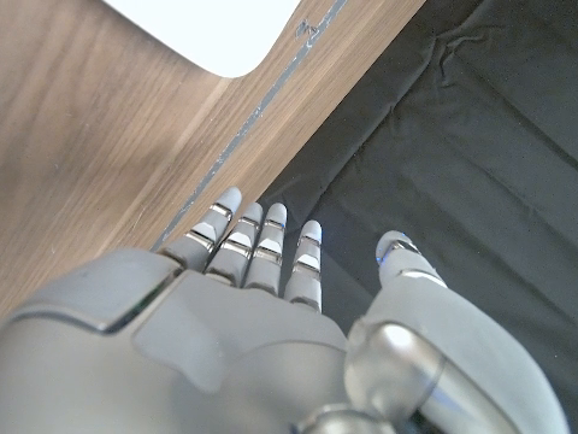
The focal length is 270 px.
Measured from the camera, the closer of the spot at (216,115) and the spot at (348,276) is the spot at (216,115).
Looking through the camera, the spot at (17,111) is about 11.5 cm away.
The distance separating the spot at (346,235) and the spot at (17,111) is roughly 48.7 cm.
